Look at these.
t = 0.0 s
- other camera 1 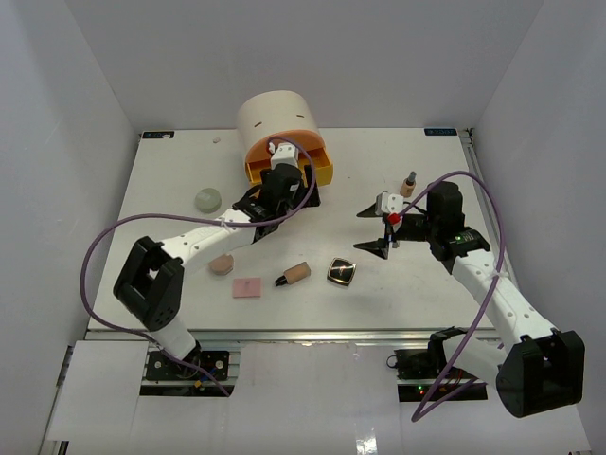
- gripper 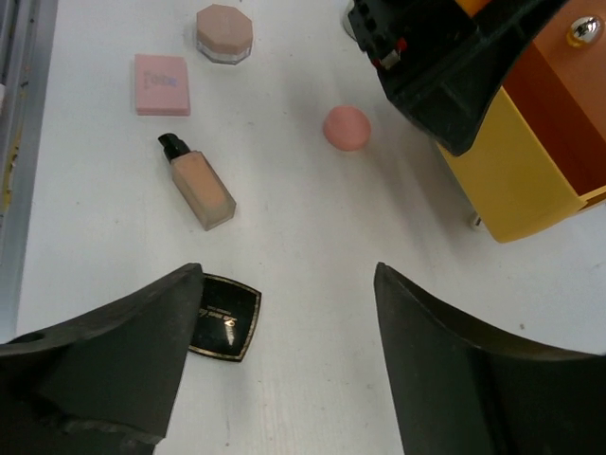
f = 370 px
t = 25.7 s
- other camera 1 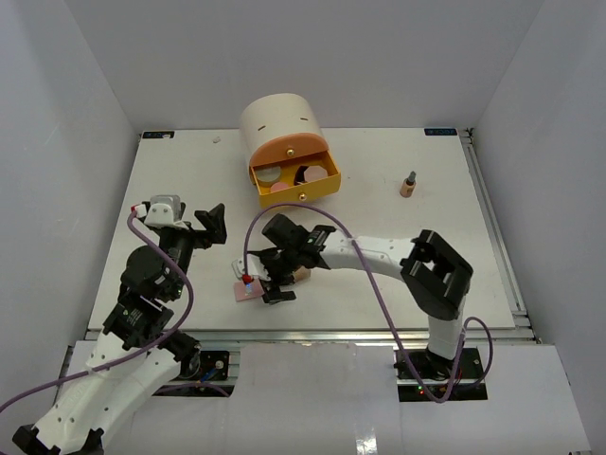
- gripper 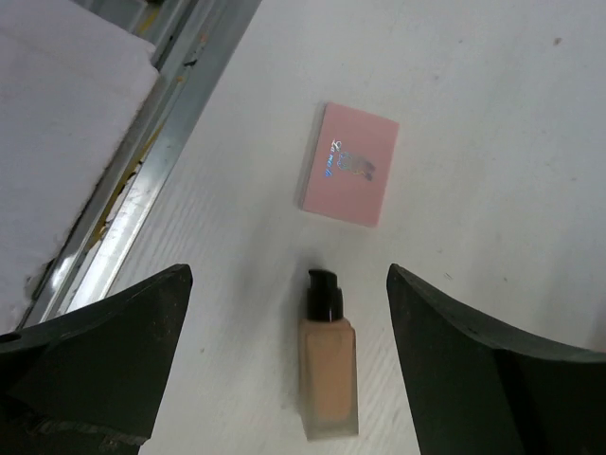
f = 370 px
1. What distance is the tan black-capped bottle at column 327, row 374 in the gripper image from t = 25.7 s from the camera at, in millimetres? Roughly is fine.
About 218mm.
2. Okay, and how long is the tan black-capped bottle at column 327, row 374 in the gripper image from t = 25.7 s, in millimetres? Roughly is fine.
Somewhere around 100mm.
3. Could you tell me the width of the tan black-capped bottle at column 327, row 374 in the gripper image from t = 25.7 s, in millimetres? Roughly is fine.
35mm or so.
